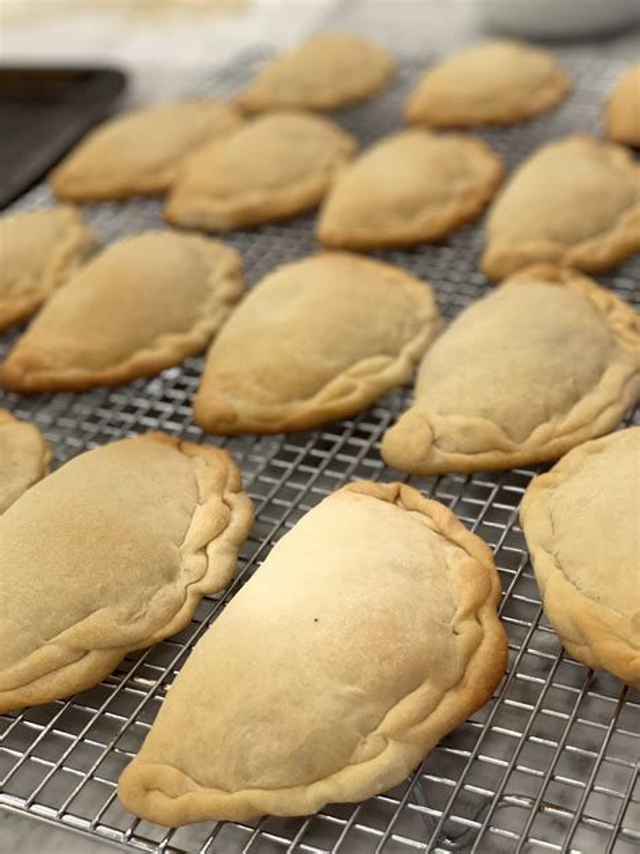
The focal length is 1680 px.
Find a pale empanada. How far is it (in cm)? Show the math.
Position in the image: (330, 665)
Opposite edges: (149, 819), (475, 538)
Apparent span = √((475 - 149)² + (819 - 538)²) = 430 px
Physical span ≈ 12.5 cm
Depth = focal length · physical span / apparent span = 1680 · 12.5 / 430 = 48.8 cm
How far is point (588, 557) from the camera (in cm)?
51.6
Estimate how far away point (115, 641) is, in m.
0.521
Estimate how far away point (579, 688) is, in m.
0.504
